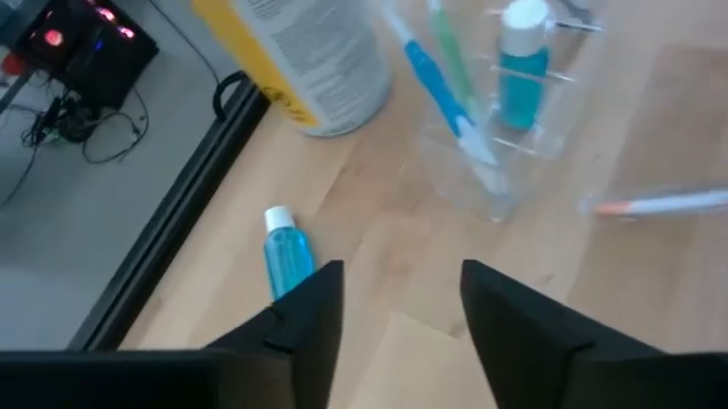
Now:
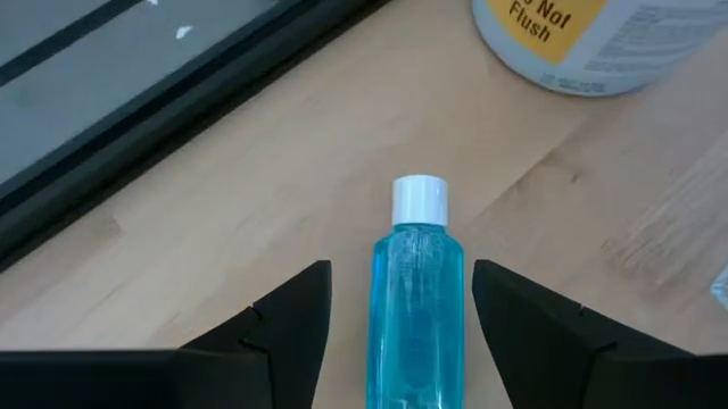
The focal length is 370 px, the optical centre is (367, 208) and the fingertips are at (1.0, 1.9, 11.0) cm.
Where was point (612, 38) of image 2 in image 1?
[322, 107]
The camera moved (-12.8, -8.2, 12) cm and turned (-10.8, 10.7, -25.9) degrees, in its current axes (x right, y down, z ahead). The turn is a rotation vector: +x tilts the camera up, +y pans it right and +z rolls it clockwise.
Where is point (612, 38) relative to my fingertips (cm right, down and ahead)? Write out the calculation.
In image 1: (322, 107)
Lens distortion: small
Corrected for the turn = (322, 107) rotated by (10.8, -10.7, 25.9) degrees = (317, -3)
Parallax in x = 317 − 612 = -295 px
Pixels from centre = 317 − 367 = -50 px
Depth = (focal length × move right − pixels from centre × move ahead) ÷ parallax = (370 × (-12.8) − (-50) × 12) ÷ (-295) = (-4736 − (-600)) ÷ (-295) = -4136 ÷ (-295) = 14.0 cm
Right of the camera = (x − centre x) × depth ÷ focal length = (612 − 367) × 14.0 ÷ 370 = 9.3 cm
Down from the camera = (y − centre y) × depth ÷ focal length = (38 − 208) × 14.0 ÷ 370 = -6.4 cm
Offset = (right, down, depth) − fingertips = (9.3, -6.4, 14.0) − (1.0, 1.9, 11.0) = (8.3, -8.3, 3.0) cm
Is that point where the fingertips would close? no
